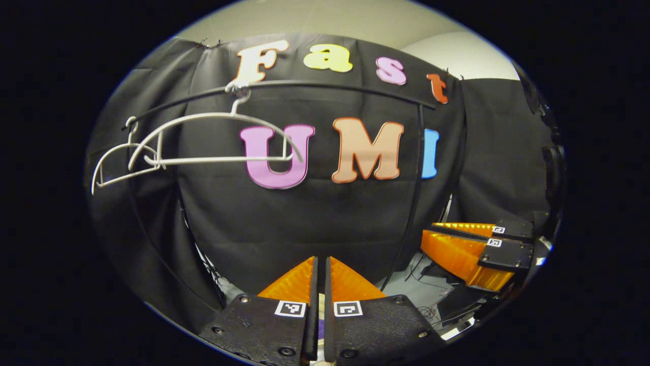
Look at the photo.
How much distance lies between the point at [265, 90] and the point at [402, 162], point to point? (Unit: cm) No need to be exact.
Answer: Approximately 70 cm
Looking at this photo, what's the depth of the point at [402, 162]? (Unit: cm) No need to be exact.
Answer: Approximately 68 cm
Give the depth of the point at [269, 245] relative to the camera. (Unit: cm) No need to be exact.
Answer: Approximately 67 cm
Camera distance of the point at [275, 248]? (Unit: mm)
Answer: Approximately 681 mm
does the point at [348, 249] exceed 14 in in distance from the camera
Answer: Yes
